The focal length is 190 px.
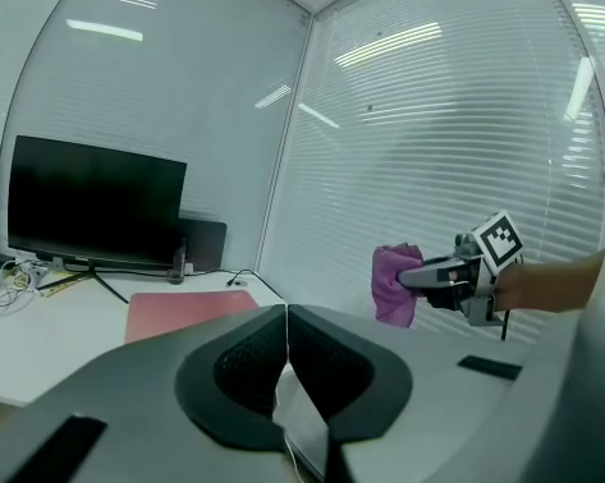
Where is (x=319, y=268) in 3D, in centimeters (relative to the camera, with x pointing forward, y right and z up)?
(76.3, 6.5, -10.9)

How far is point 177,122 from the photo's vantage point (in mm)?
594

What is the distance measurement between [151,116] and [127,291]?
2.202ft

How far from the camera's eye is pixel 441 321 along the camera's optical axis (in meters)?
0.43

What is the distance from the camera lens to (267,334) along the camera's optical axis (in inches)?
3.56

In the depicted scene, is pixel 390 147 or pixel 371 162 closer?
pixel 390 147

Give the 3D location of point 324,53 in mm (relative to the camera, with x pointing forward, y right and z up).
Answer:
(719, 136, 971)

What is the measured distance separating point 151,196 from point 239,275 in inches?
22.10

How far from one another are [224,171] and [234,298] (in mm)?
556

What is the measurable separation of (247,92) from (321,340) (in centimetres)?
102.2

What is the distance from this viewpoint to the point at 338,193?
2.286ft

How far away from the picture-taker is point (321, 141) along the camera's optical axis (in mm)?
758

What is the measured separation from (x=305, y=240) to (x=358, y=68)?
0.77m

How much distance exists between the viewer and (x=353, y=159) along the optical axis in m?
0.64

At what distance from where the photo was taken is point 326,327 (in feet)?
0.28

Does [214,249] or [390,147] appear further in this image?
[214,249]

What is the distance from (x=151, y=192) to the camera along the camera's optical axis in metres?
0.49

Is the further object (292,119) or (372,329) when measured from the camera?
(292,119)

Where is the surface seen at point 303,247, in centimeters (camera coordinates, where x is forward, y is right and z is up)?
(83.4, 0.6, -2.5)

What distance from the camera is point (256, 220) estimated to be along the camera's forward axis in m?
0.98

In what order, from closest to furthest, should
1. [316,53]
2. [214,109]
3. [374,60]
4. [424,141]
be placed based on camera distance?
1. [424,141]
2. [374,60]
3. [214,109]
4. [316,53]

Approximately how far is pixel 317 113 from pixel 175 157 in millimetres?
665

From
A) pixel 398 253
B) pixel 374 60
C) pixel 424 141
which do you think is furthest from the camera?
pixel 374 60
